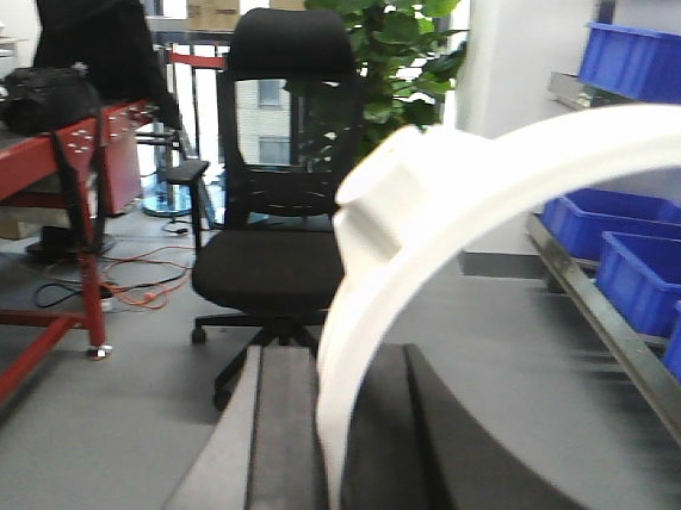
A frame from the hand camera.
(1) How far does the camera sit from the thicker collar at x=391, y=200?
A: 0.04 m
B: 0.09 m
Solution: B
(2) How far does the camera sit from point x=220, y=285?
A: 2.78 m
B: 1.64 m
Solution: B
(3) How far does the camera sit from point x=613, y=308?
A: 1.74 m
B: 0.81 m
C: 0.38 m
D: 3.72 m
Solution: A
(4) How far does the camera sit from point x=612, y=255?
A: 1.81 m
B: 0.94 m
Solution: A
